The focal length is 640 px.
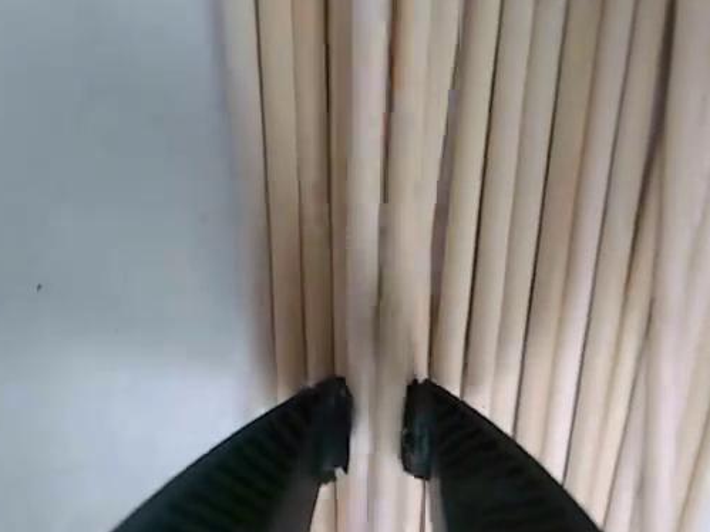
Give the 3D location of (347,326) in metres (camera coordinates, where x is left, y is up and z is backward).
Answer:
(0.001, -0.012, -0.127)

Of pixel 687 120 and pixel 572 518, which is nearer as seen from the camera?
pixel 572 518

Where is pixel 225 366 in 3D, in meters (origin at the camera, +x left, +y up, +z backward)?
(0.029, -0.022, -0.144)

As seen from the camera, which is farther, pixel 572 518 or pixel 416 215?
pixel 416 215

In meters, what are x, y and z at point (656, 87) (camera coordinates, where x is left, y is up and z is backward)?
(-0.055, 0.033, -0.120)

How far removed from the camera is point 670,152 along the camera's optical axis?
0.403 ft

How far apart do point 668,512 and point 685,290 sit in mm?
58

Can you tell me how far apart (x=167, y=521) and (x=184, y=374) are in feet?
0.191

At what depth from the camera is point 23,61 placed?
12.2 centimetres

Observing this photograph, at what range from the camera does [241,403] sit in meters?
0.148

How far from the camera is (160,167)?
130 mm

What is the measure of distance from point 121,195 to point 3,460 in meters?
0.066

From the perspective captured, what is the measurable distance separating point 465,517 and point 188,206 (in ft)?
0.267

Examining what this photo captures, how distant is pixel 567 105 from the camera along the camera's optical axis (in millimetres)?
121

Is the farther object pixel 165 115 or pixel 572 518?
pixel 165 115

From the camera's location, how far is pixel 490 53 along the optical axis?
0.379 feet

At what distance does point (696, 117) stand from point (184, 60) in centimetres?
9.7

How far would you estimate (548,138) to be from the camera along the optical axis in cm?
12.2

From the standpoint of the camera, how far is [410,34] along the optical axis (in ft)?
0.362

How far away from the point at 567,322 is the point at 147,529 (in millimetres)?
90

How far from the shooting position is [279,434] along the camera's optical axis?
109mm
